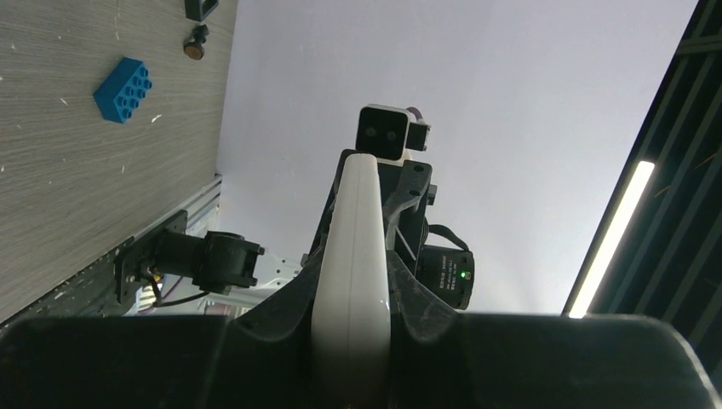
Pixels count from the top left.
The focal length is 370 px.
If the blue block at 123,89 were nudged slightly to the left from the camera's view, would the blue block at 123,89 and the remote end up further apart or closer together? further apart
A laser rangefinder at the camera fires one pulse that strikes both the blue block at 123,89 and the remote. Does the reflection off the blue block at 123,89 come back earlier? no
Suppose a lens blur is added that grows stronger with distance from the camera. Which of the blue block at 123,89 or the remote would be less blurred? the remote
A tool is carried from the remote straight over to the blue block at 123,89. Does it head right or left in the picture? left
